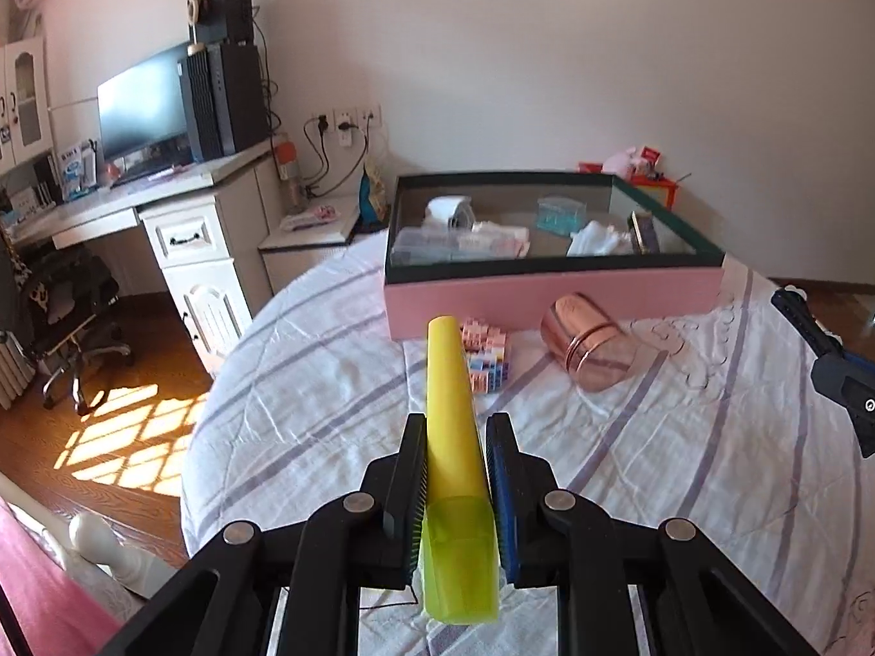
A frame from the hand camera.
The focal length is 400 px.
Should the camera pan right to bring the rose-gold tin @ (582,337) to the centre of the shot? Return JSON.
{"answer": "yes"}
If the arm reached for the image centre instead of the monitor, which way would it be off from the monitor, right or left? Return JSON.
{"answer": "right"}
